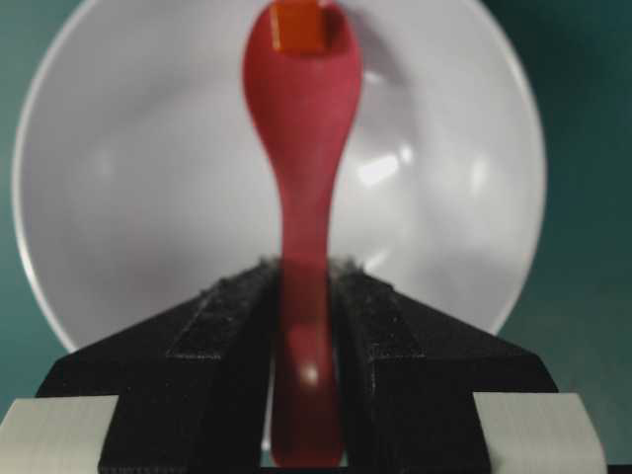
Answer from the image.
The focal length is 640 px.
Which is the closer of the two, pixel [48, 31] or the pink spoon near [303, 148]? Answer in JSON. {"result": "pink spoon near [303, 148]"}
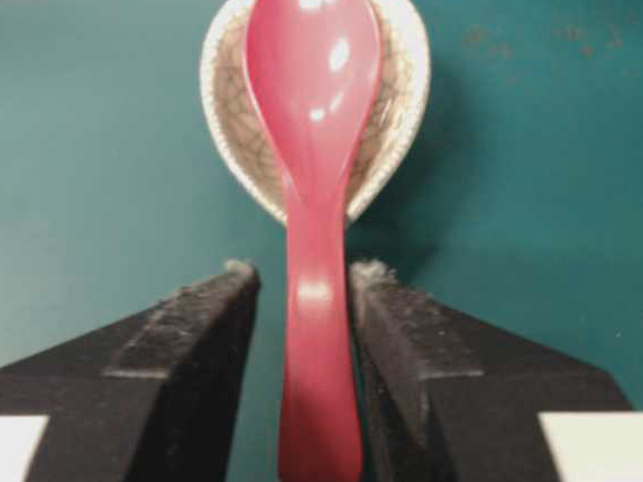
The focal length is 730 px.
Which is the closer of the two, pixel [608, 16] or pixel [91, 302]? Answer in JSON. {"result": "pixel [91, 302]"}
